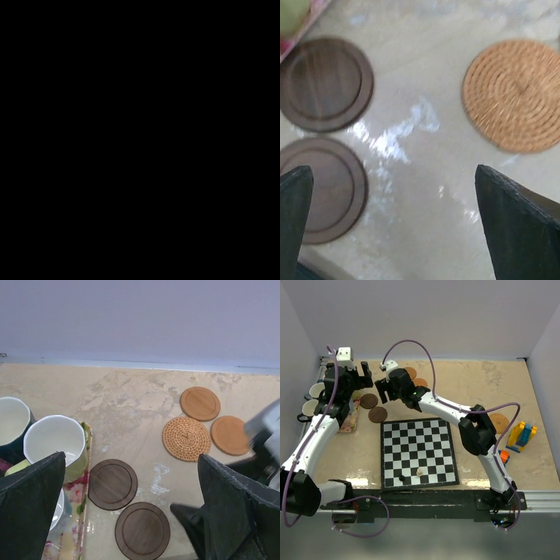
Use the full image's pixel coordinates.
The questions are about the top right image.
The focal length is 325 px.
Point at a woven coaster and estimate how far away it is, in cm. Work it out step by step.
Position in the image: (522, 95)
Opposite edges: (487, 138), (557, 53)
Size in pixels = sqrt((557 - 487)^2 + (138 - 53)^2) = 110 px
Actual size: about 9.8 cm
Depth = focal length * actual size / size in pixels = 325 * 9.8 / 110 = 29.0 cm
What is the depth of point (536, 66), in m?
0.278
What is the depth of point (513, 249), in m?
0.102
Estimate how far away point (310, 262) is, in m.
0.265
